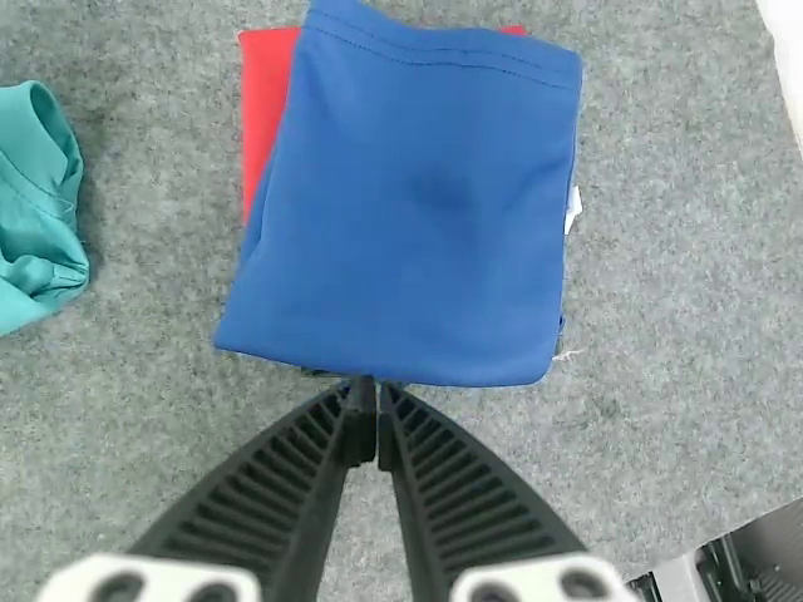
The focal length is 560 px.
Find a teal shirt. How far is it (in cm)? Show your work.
Location: (31, 213)
Endpoints: (45, 88), (45, 317)
Apparent span = 317 - 88 = 229 px
Physical span ≈ 10.2 cm
Depth = focal length * physical span / apparent span = 560 * 10.2 / 229 = 24.9 cm
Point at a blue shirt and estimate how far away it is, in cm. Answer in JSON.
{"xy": [414, 202], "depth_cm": 25.4}
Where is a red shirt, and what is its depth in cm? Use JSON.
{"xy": [261, 113], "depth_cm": 27.8}
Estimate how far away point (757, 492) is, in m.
0.37
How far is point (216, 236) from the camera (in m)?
0.29
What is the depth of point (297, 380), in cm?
30.0
